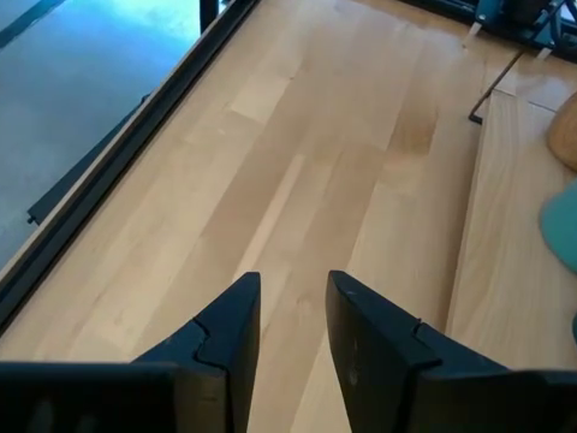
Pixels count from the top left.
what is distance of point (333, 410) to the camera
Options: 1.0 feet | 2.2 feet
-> 1.0 feet
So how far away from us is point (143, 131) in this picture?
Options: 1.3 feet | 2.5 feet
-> 1.3 feet
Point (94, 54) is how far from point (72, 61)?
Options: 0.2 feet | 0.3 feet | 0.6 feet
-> 0.3 feet
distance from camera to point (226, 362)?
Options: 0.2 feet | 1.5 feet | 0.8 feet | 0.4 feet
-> 0.2 feet
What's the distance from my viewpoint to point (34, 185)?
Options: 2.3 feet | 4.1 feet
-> 4.1 feet
